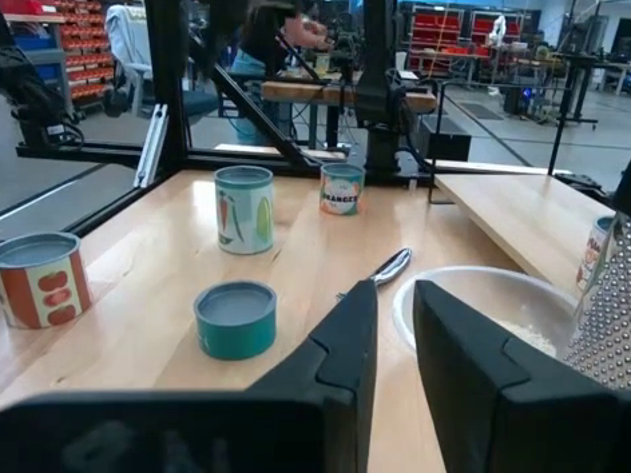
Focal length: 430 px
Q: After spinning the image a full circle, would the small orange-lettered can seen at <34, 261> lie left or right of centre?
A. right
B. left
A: B
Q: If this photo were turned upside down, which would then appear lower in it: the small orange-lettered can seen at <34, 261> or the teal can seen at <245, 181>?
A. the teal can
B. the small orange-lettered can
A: A
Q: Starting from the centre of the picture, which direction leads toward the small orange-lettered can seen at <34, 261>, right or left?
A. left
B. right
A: A
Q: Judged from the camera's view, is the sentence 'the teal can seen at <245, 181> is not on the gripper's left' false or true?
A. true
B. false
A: B
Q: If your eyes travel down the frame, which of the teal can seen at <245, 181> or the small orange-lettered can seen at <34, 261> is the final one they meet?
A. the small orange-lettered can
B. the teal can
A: A
